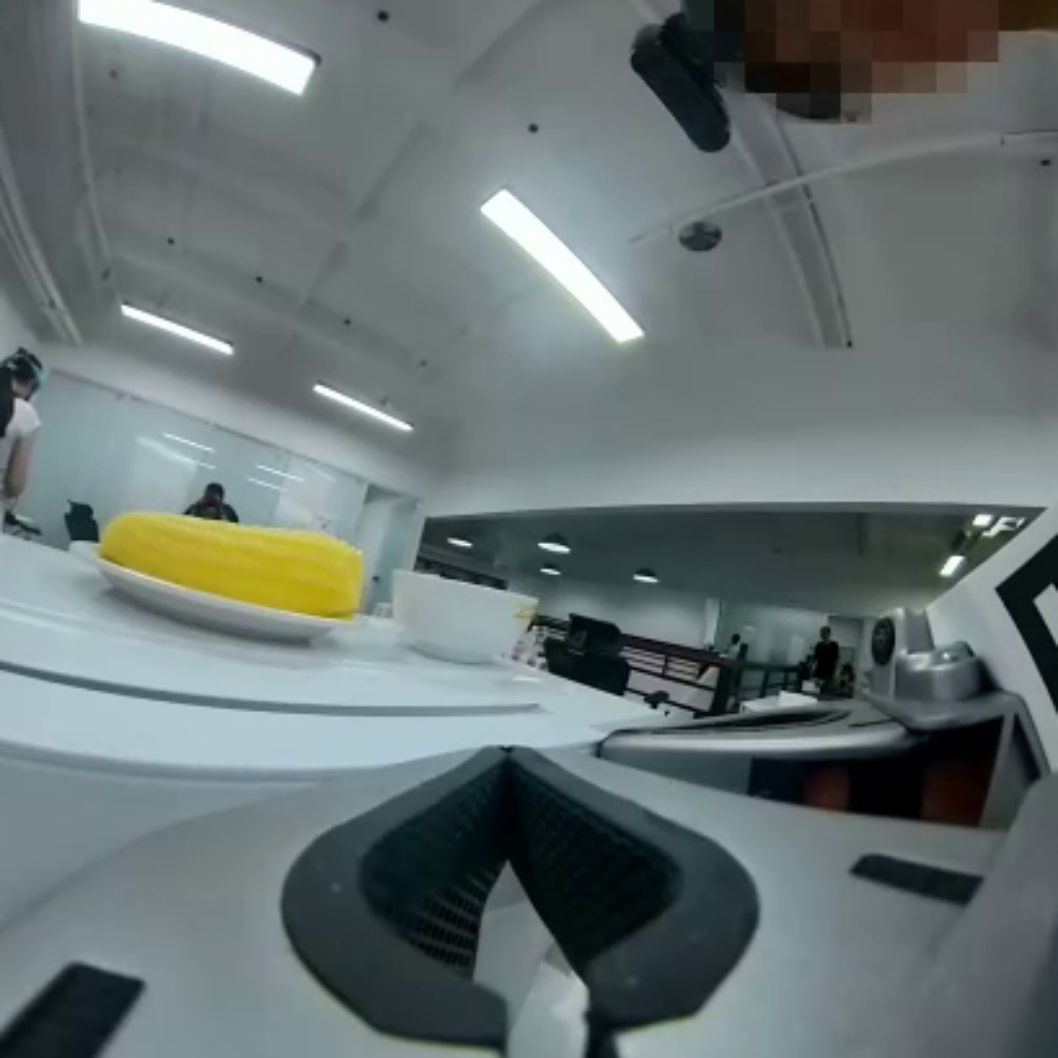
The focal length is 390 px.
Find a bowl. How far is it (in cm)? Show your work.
Location: (446, 619)
Endpoints: (395, 608), (521, 635)
Size in the image = √((521 − 395)² + (635 − 608)²) = 129 px
Physical size ≈ 7.4 cm
Distance from the camera = focal length × physical size ÷ size in the image = 390 × 7.4 ÷ 129 = 22.4 cm
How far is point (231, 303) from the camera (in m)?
3.462
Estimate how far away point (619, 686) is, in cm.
183.5
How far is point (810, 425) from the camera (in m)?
2.397
